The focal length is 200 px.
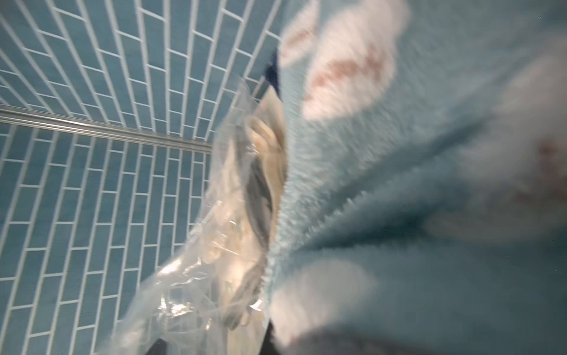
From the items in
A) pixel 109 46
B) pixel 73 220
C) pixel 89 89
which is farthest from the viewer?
pixel 73 220

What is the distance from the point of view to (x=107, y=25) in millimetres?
363

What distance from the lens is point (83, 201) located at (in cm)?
58.1

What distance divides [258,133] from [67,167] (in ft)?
2.022

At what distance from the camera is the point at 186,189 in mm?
729

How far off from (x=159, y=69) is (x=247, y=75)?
19.8cm

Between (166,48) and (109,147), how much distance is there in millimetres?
425

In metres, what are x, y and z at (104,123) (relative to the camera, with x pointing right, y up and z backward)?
(-0.574, 0.176, -0.631)

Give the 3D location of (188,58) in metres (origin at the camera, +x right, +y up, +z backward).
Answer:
(-0.214, 0.257, -0.438)

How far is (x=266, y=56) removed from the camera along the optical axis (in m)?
0.447

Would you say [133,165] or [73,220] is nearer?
[73,220]

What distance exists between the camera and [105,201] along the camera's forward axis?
1.990ft

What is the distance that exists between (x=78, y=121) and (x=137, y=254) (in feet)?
1.354

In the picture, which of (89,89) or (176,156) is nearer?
(89,89)

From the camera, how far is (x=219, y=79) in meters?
0.504

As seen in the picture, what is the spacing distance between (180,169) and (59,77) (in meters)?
0.355

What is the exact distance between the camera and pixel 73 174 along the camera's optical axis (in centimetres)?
58.4

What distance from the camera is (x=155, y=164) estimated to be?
0.698 m

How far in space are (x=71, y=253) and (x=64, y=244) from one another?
2.9 cm

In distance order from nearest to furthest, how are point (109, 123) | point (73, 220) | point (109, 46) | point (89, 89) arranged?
point (109, 46), point (89, 89), point (73, 220), point (109, 123)

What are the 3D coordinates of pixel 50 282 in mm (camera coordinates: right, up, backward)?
(-607, -236, -513)

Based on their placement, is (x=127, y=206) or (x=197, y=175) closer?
(x=127, y=206)

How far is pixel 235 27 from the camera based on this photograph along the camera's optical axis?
0.386 m
